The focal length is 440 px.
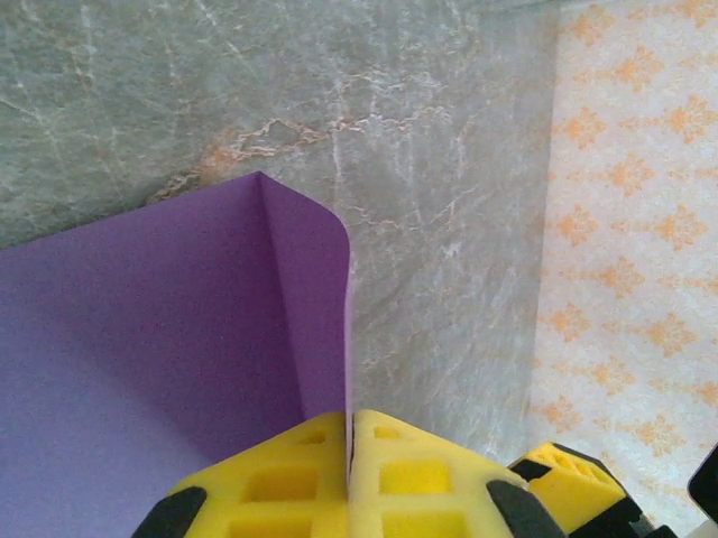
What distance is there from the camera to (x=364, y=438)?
0.254 feet

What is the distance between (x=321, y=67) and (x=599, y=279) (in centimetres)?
57.9

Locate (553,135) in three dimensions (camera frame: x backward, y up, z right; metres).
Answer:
(-0.644, 0.198, 0.294)

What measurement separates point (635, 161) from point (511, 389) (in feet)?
1.161

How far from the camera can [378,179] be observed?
21.2cm

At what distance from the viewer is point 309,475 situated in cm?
7.0

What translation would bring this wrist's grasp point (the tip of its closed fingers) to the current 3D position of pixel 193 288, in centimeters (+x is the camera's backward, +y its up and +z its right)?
(-2.9, 3.0, -4.6)

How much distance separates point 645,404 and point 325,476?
673mm

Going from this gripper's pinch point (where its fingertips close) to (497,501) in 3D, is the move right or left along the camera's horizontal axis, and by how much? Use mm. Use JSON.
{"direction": "right", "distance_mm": 18}

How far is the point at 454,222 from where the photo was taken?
11.97 inches

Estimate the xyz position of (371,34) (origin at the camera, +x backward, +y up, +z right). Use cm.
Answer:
(-19.6, 10.6, 0.8)

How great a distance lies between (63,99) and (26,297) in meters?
0.043

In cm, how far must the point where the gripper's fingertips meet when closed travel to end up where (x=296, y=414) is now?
7.4

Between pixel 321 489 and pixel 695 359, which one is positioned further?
pixel 695 359

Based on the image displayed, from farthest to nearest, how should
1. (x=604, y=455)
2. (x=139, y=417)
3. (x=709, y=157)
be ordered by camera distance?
(x=604, y=455)
(x=709, y=157)
(x=139, y=417)

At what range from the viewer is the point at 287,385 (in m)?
0.156

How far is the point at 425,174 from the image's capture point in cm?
25.5

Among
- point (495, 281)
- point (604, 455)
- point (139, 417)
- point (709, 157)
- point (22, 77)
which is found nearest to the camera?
point (22, 77)

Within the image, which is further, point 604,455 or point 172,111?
point 604,455

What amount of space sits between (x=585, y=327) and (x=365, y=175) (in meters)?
0.551

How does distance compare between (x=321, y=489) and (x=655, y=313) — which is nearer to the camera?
(x=321, y=489)

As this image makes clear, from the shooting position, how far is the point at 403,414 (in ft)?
0.844

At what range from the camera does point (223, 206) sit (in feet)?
0.421

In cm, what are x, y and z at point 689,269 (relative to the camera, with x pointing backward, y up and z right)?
(-55.7, 0.1, 42.8)

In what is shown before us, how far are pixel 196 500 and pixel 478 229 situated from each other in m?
0.321

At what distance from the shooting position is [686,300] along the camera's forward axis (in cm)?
56.0

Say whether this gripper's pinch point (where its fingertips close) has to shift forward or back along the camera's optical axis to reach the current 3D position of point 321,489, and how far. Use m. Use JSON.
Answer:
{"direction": "back", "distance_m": 0.031}
